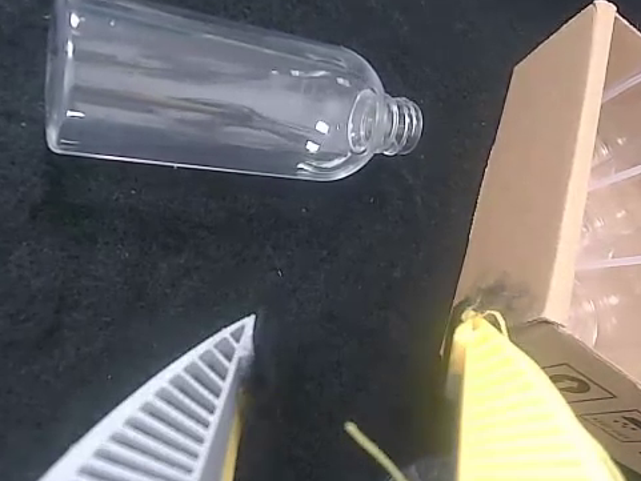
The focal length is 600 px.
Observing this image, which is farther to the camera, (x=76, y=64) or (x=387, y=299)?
(x=387, y=299)

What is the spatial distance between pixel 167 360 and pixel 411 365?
3.17 inches

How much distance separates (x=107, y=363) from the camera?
0.518 feet

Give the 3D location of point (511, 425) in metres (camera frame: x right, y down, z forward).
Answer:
(0.031, 0.030, 0.099)

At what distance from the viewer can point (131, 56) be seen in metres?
0.149

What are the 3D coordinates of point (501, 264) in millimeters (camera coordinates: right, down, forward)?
(60, 8, 200)

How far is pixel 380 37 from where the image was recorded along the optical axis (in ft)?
0.809

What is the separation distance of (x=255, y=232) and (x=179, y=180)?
0.091ft

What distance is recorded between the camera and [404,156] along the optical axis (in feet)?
0.756

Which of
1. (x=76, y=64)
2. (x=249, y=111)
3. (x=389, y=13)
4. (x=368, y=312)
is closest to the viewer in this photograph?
(x=76, y=64)

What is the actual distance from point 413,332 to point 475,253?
3.9 cm

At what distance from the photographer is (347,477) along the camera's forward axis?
0.178 metres

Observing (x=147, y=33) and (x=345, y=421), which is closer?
(x=147, y=33)

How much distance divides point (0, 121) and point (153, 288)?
0.060m

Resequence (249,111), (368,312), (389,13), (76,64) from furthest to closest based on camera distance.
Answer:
(389,13), (368,312), (249,111), (76,64)

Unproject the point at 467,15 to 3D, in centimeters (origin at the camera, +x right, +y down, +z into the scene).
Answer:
(6.7, -10.3, 27.8)

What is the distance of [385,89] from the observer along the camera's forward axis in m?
0.238

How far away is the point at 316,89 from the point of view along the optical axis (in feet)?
0.594

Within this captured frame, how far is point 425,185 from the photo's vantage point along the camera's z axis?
0.757 ft

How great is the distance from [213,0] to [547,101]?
13.1 centimetres

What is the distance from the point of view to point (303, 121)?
17.9 centimetres

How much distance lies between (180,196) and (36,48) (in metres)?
0.058

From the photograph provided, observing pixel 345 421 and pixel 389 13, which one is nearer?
pixel 345 421
